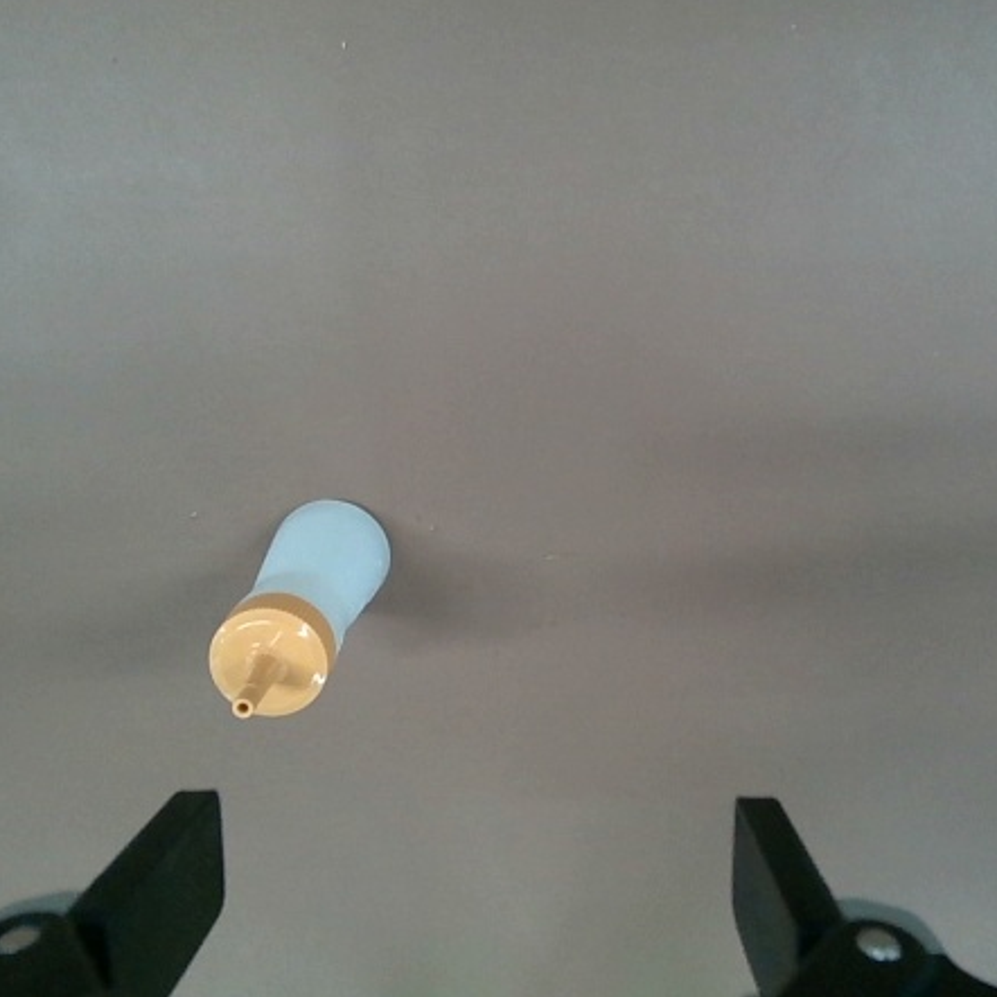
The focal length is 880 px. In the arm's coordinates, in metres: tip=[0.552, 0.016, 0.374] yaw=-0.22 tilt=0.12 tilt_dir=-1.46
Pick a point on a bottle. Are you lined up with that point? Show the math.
Bottle: at (328, 560)
Spot straight below the gripper: (493, 457)
Offset right in the image ≈ -0.088 m
Offset up in the image ≈ -0.039 m
Image right, in the arm's axes = (cos(yaw), sin(yaw)) = (cos(-0.22), sin(-0.22)) = (0.976, -0.218)
Image up, in the arm's axes = (-sin(yaw), cos(yaw)) = (0.218, 0.976)
Move = offset right * image right + offset up * image up = -0.088 * (0.976, -0.218) + (-0.039) * (0.218, 0.976) = (-0.094, -0.019) m
Goal = tip + move = (0.552, 0.016) + (-0.094, -0.019) = (0.458, -0.003) m
Length of the move = sqrt((-0.094)^2 + (-0.019)^2) = 0.096 m
Lined up (within 0.02 m)? 0.096 >= 0.02, so no
